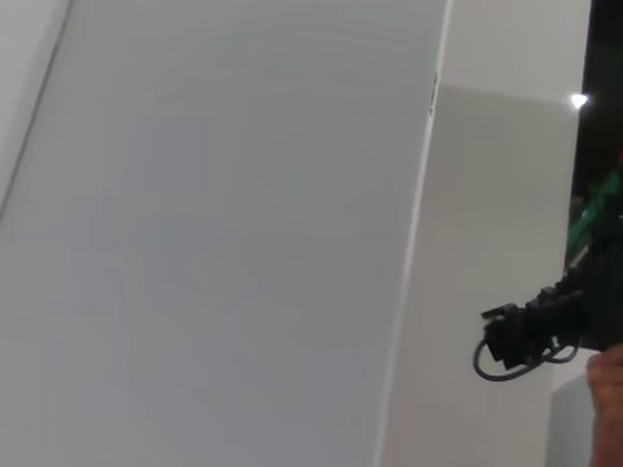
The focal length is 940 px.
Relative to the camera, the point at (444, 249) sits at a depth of 198 cm.
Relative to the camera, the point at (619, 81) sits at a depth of 486 cm.
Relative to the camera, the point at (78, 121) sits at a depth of 89 cm.
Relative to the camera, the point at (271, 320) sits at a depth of 84 cm.
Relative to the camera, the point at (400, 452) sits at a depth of 189 cm.
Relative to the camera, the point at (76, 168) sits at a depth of 88 cm.
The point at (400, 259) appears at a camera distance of 86 cm.
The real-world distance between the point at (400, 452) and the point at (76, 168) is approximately 119 cm.
